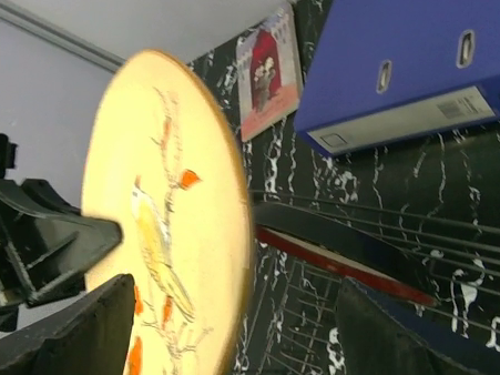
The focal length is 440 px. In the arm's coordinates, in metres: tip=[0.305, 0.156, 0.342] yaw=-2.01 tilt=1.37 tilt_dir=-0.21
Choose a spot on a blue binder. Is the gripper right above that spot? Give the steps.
Blue binder: pixel (435, 43)
Spot straight below the gripper: (252, 290)
Gap right in the image ≈ 0.006 m
Gap up in the image ≈ 0.279 m
Image right, in the arm's axes = (cos(yaw), sin(yaw)) = (cos(-2.01), sin(-2.01)) = (-0.425, -0.905)
Image up, in the arm's axes = (-sin(yaw), cos(yaw)) = (0.905, -0.425)
Move = gap right × image right + gap up × image up = 0.006 × (-0.425, -0.905) + 0.279 × (0.905, -0.425) = (0.250, -0.124) m
New position = tip + move = (0.305, 0.156) + (0.250, -0.124) = (0.555, 0.032) m
Distance to move = √(0.250² + (-0.124)²) = 0.279 m
Lined up (within 0.02 m)? 0.279 ≥ 0.02, so no
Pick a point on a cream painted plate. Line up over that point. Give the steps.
Cream painted plate: pixel (163, 174)
Spot straight below the gripper: (252, 290)
Gap right in the image ≈ -0.067 m
Gap up in the image ≈ 0.078 m
Image right, in the arm's axes = (cos(yaw), sin(yaw)) = (cos(-2.01), sin(-2.01)) = (-0.425, -0.905)
Image up, in the arm's axes = (-sin(yaw), cos(yaw)) = (0.905, -0.425)
Move = gap right × image right + gap up × image up = -0.067 × (-0.425, -0.905) + 0.078 × (0.905, -0.425) = (0.099, 0.027) m
New position = tip + move = (0.305, 0.156) + (0.099, 0.027) = (0.404, 0.183) m
Distance to move = √(0.099² + 0.027²) = 0.103 m
Lined up already (within 0.02 m)? 0.103 ≥ 0.02, so no
